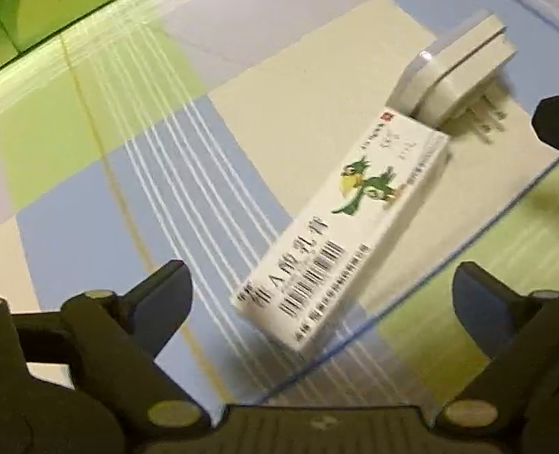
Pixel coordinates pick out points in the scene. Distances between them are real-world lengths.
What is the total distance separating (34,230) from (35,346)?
0.678ft

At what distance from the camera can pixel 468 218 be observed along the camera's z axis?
0.787ft

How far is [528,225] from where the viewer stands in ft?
0.759

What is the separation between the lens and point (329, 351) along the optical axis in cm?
22.3

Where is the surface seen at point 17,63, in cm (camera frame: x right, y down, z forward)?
(-21.4, -12.2, 35.4)

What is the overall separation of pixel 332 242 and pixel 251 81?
0.441 ft

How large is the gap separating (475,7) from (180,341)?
11.10 inches

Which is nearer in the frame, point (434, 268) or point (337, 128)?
point (434, 268)

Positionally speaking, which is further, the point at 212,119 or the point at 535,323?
the point at 212,119

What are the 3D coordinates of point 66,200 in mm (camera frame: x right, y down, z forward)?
(-127, -12, 284)

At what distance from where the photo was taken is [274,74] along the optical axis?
0.303 metres

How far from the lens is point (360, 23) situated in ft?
1.028

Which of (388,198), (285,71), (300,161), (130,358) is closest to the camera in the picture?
(130,358)

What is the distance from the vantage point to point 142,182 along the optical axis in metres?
0.281

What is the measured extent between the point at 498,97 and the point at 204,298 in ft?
0.650

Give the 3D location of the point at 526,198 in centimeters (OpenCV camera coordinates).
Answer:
(12.6, -1.1, 23.8)

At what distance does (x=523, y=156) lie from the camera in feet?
0.816

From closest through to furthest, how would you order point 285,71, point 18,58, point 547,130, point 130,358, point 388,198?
point 130,358 → point 547,130 → point 388,198 → point 285,71 → point 18,58

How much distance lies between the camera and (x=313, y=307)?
20.7 centimetres

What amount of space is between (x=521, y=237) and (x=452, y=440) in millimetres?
196

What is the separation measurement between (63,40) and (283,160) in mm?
221

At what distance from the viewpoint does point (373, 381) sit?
0.214m

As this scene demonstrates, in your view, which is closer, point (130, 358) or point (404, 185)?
point (130, 358)
